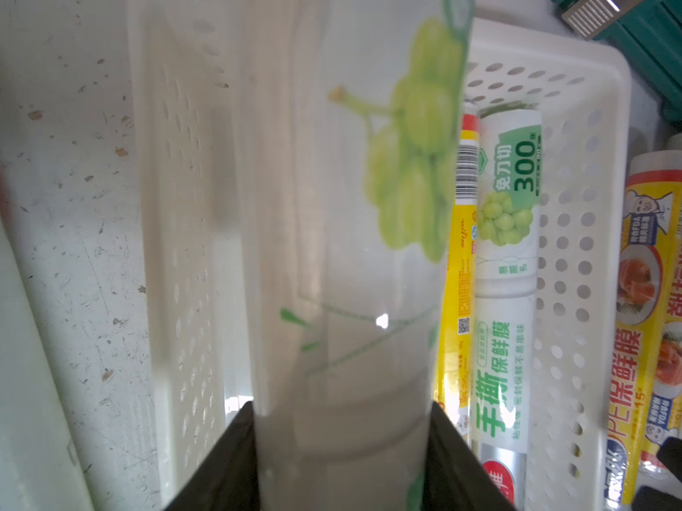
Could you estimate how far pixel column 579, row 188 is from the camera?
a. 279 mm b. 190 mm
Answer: b.
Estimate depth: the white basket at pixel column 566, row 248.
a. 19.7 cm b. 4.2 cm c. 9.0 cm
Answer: a.
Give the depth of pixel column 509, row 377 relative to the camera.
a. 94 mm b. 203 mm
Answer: b.
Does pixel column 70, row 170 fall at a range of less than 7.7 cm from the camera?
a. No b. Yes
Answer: a.
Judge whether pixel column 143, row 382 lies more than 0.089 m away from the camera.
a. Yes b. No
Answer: a.
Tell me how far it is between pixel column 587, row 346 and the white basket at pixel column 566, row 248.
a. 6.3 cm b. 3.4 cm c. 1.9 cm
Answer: a.
